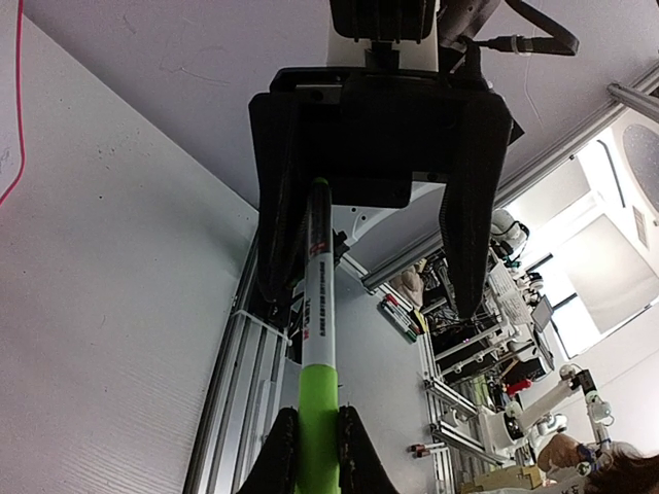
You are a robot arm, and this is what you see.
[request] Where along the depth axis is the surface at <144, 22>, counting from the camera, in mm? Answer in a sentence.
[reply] The distance between the lens and the surface at <144, 22> is 494 mm.
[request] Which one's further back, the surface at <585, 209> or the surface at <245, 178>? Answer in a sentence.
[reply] Of the surface at <585, 209> and the surface at <245, 178>, the one sitting further away is the surface at <585, 209>.
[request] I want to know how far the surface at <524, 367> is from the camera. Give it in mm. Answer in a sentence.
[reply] The surface at <524, 367> lies at roughly 3726 mm from the camera.
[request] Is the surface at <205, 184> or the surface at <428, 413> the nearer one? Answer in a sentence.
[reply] Between the surface at <205, 184> and the surface at <428, 413>, the one more in the foreground is the surface at <205, 184>.
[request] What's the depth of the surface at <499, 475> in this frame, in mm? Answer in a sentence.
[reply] The distance from the camera to the surface at <499, 475> is 1673 mm.
